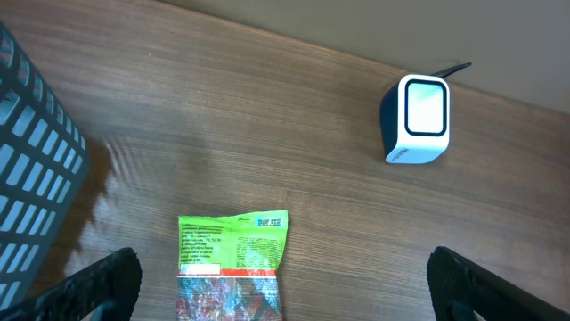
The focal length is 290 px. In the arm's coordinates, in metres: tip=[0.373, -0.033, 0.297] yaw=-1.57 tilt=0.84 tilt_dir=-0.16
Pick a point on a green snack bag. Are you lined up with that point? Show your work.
Green snack bag: pixel (232, 245)
Where the gripper would land, going straight down: (240, 270)
Gap right in the image ~ -0.011 m
Gap up in the image ~ 0.029 m
Image right, in the arm's axes = (cos(yaw), sin(yaw)) = (cos(-1.57), sin(-1.57)) = (0.001, -1.000)
Image up, in the arm's axes = (-sin(yaw), cos(yaw)) = (1.000, 0.001)
Move = gap right * image right + gap up * image up = -0.011 * (0.001, -1.000) + 0.029 * (1.000, 0.001) = (0.029, 0.011) m
New position = tip + move = (0.373, -0.033) + (0.029, 0.011) = (0.402, -0.022) m
Length of the move = sqrt(0.029**2 + 0.011**2) = 0.031 m
Lined up (within 0.02 m)? 0.031 >= 0.02, so no
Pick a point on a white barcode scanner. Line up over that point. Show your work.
White barcode scanner: pixel (414, 106)
Where the gripper would land, going straight down: (240, 270)
Gap right in the image ~ 0.239 m
Gap up in the image ~ 0.231 m
Image right, in the arm's axes = (cos(yaw), sin(yaw)) = (cos(-1.57), sin(-1.57)) = (0.001, -1.000)
Image up, in the arm's axes = (-sin(yaw), cos(yaw)) = (1.000, 0.001)
Move = gap right * image right + gap up * image up = 0.239 * (0.001, -1.000) + 0.231 * (1.000, 0.001) = (0.231, -0.239) m
New position = tip + move = (0.373, -0.033) + (0.231, -0.239) = (0.604, -0.272) m
Length of the move = sqrt(0.231**2 + (-0.239)**2) = 0.332 m
Lined up to begin with (within 0.02 m)? 0.332 >= 0.02, so no
